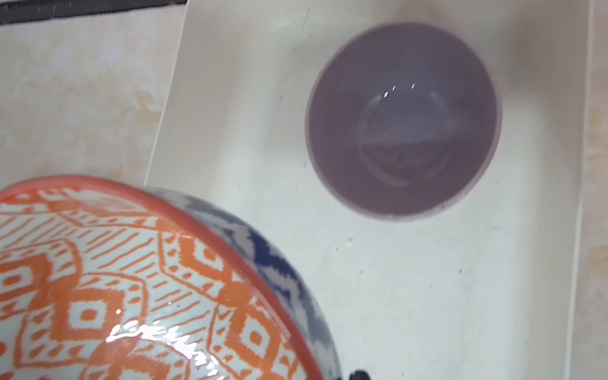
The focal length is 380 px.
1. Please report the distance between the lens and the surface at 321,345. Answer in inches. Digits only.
3.0
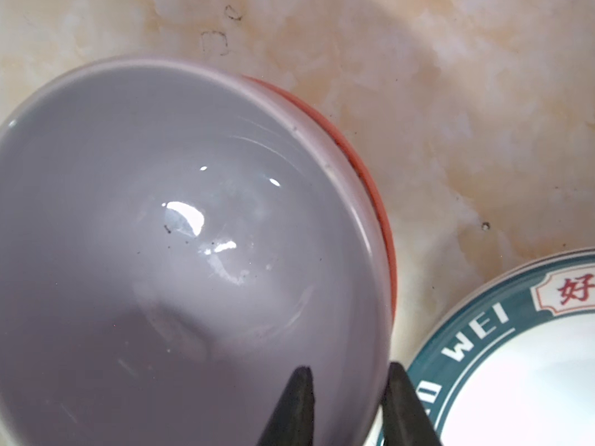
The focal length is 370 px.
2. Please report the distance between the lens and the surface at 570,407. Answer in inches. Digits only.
5.7
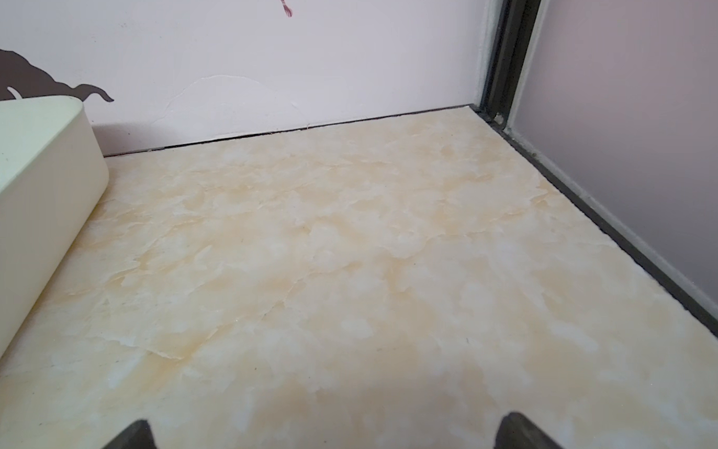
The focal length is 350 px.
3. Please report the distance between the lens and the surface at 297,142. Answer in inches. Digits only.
15.9
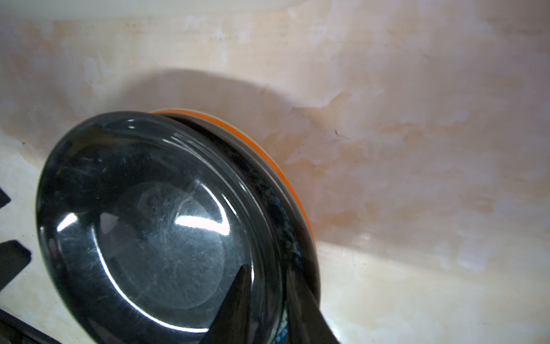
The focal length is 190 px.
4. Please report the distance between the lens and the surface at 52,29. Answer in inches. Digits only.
5.4
